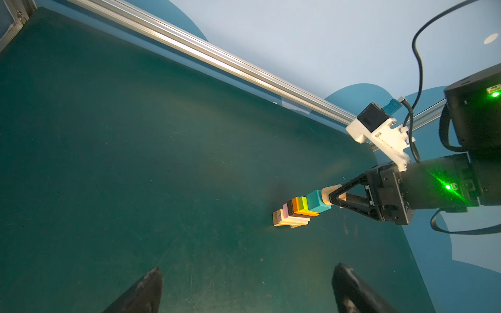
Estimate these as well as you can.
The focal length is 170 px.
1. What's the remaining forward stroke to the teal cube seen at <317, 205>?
20cm
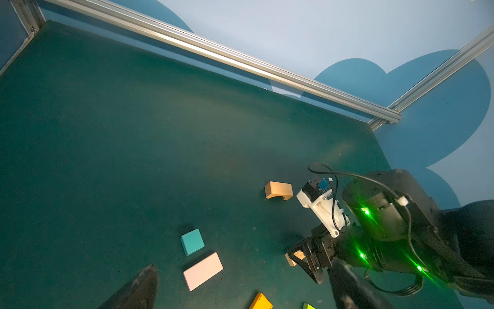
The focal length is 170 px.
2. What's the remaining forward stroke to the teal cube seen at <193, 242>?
14cm
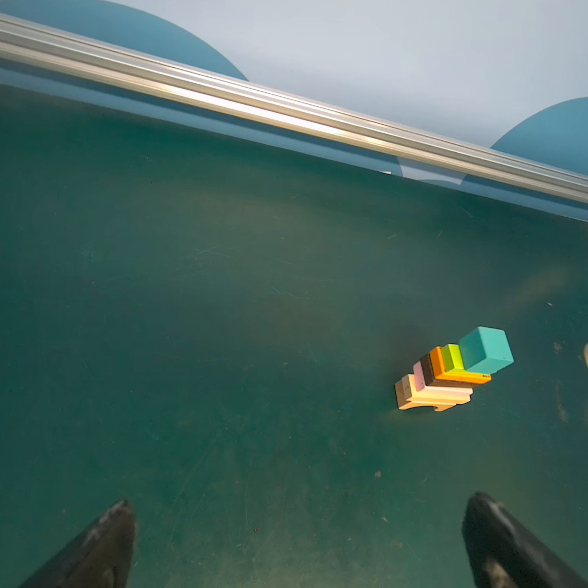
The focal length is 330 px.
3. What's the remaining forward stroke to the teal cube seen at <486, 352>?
19cm
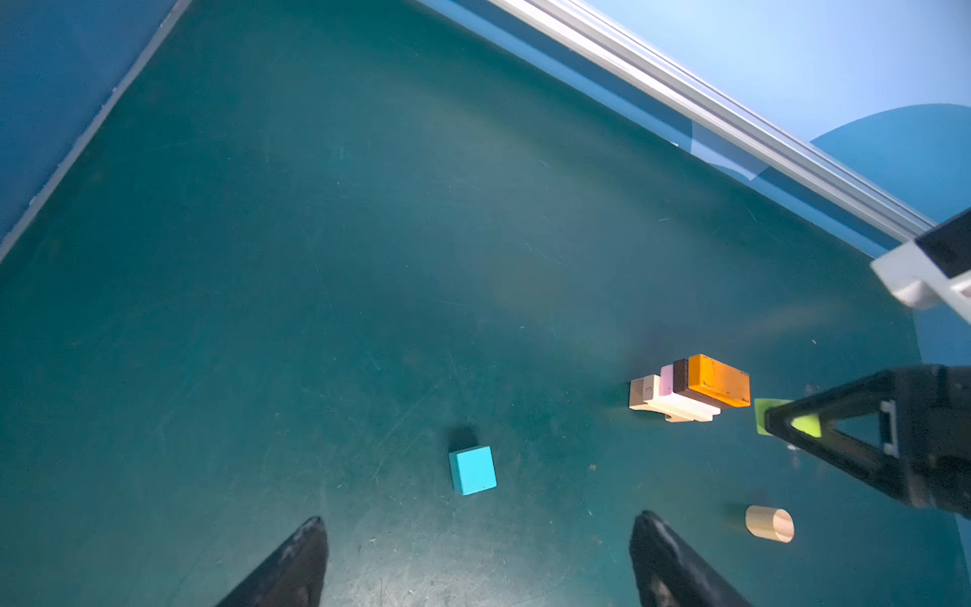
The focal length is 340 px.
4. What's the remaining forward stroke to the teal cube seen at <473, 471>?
14cm
